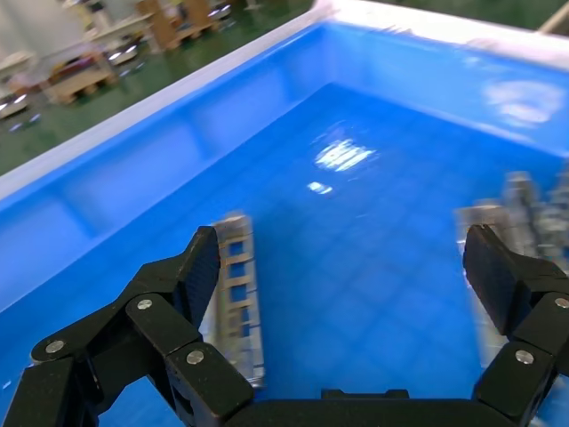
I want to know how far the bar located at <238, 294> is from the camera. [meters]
About 0.316 meters.

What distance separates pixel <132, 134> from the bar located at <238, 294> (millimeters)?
About 184 millimeters.

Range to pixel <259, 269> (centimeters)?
About 33.9 centimeters.

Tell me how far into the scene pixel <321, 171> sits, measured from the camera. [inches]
About 16.3 inches.

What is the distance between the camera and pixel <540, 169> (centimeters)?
About 34.6 centimeters.

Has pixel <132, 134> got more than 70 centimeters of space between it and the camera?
No.

